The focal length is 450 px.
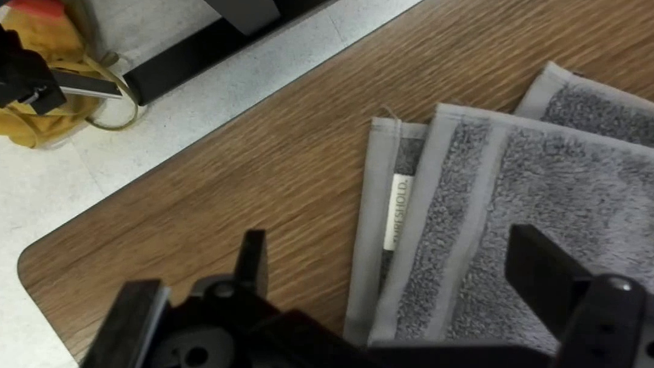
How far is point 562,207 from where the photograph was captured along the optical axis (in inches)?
7.61

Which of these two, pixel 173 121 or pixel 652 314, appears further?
pixel 173 121

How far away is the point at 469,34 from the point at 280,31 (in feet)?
2.237

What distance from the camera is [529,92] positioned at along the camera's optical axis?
201mm

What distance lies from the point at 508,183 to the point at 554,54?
64 mm

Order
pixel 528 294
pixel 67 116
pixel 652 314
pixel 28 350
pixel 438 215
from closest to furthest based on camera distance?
1. pixel 652 314
2. pixel 528 294
3. pixel 438 215
4. pixel 67 116
5. pixel 28 350

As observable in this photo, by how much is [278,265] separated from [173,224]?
0.200ft

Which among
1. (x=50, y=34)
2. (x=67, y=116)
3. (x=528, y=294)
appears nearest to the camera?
(x=528, y=294)

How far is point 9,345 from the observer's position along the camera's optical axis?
108.2cm

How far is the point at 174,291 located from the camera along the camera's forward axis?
0.242m

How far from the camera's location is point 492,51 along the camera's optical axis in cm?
20.8

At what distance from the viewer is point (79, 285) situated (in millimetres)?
251

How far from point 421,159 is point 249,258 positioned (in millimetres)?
100

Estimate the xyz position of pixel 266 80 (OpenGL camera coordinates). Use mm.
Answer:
(-126, 213, -921)

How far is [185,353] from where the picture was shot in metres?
0.109

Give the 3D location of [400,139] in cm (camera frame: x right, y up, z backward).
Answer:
(3.4, 2.1, -20.9)

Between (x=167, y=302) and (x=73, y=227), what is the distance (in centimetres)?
17.3

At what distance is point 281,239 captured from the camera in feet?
0.763

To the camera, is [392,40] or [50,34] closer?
[392,40]

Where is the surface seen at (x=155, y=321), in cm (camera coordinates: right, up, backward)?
(-3.9, -3.1, -9.9)

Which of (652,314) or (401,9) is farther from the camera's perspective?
(401,9)

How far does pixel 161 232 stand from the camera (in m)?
0.239

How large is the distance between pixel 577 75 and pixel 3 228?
122.3cm
